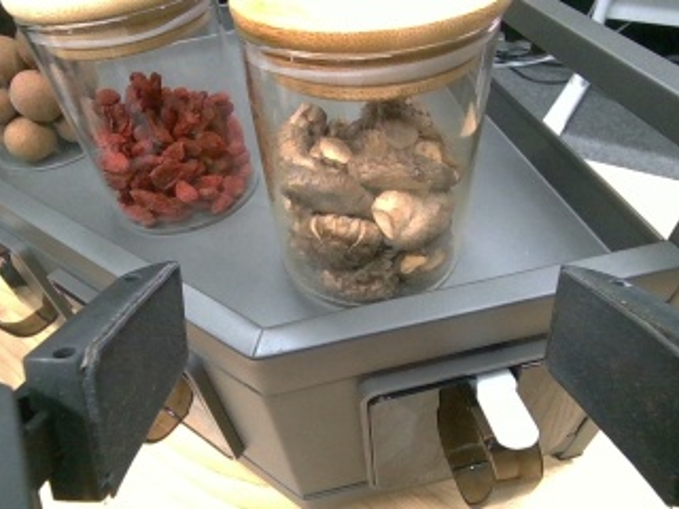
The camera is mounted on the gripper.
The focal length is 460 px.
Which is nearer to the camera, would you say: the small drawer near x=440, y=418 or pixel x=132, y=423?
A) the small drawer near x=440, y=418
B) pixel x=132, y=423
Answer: B)
